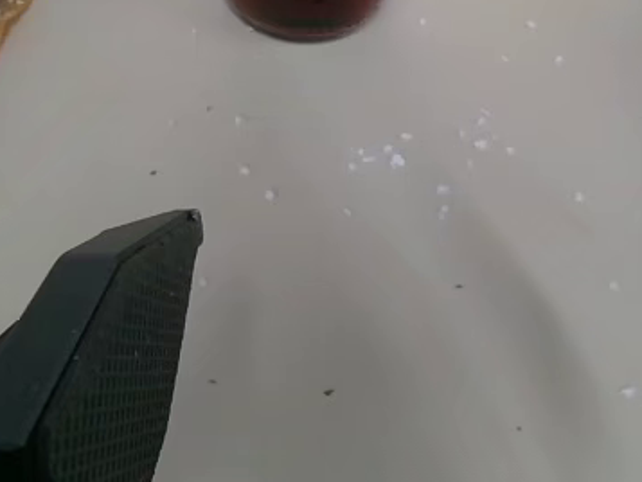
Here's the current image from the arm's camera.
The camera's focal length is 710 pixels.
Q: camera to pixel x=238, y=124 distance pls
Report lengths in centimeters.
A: 20.2
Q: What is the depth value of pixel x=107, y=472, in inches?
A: 2.8
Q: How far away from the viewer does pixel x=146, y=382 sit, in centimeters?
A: 8.4
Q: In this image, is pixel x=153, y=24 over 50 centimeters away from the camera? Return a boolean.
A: False
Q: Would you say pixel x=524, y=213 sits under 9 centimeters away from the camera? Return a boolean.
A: False
